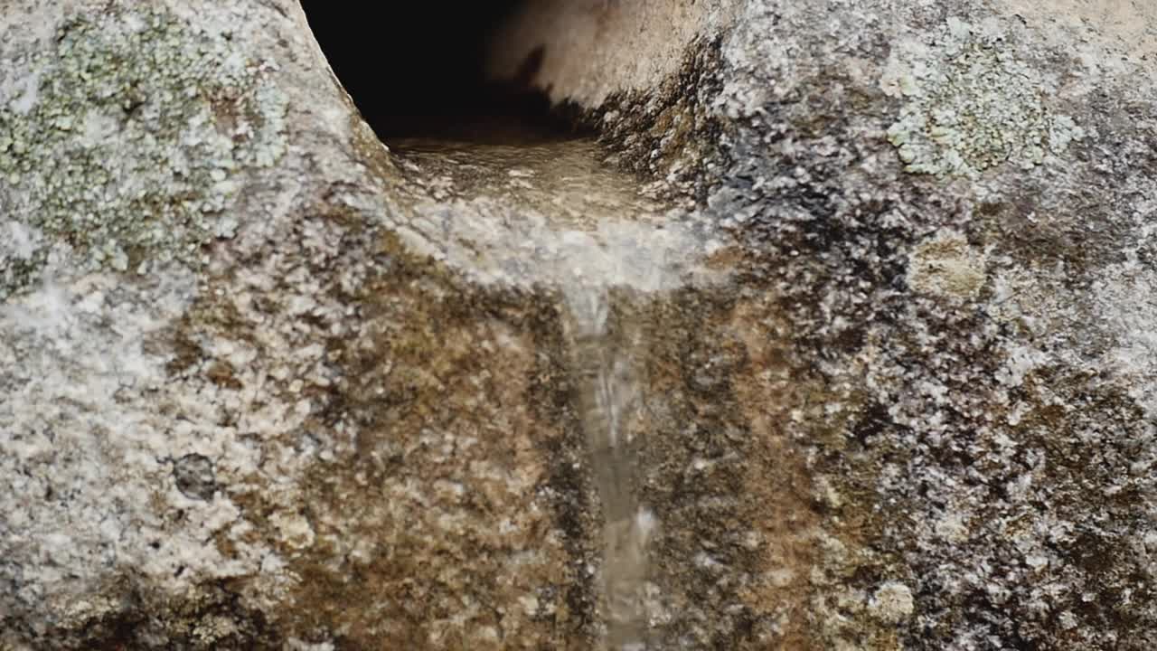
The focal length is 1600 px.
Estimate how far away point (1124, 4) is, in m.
0.494
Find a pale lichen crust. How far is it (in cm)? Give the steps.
Position in the image: (973, 103)
Opposite edges: (883, 80), (1082, 136)
Size in the image = √((1082 − 883)² + (136 − 80)²) = 207 px
True size ≈ 6.0 cm
Depth = focal length × true size ÷ size in the image = 1600 × 6.0 ÷ 207 = 46.4 cm
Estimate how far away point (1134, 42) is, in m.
0.485
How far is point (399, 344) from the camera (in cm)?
43.8
